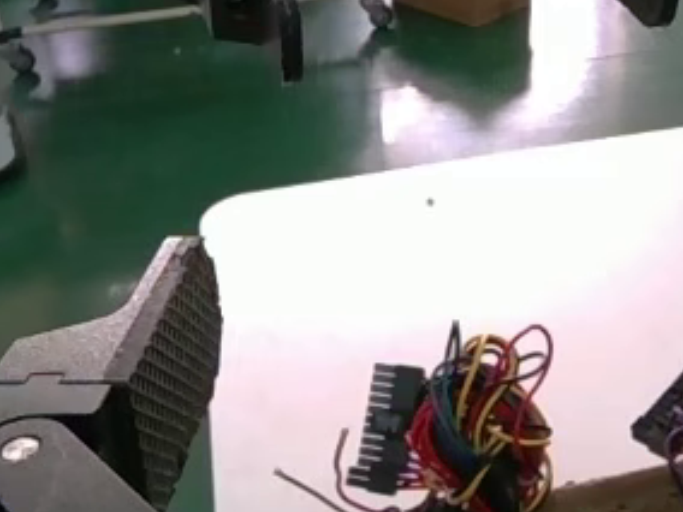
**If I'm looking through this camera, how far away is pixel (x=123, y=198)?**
231.2 cm

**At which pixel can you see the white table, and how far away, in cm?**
(x=535, y=248), 94.9 cm

